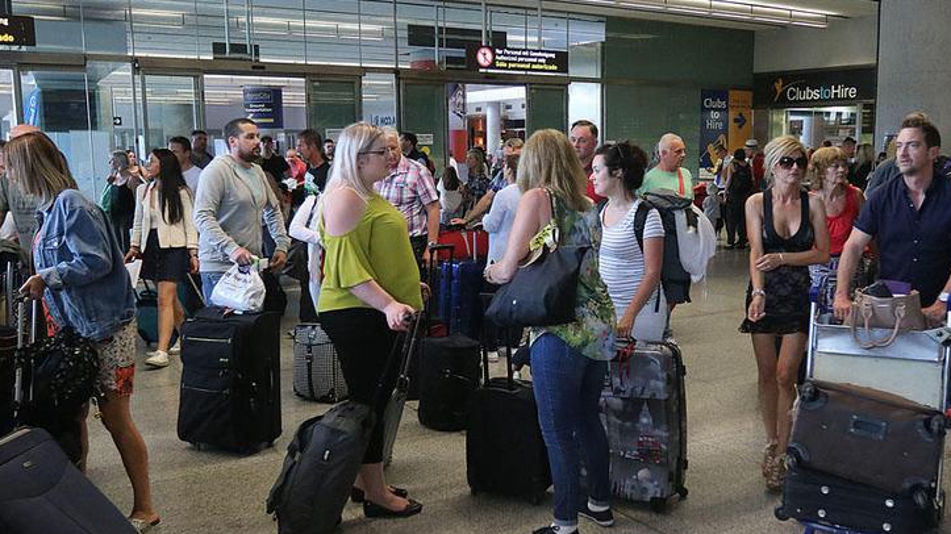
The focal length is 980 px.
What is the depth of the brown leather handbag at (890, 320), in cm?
371.1
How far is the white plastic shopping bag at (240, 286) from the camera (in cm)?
501.2
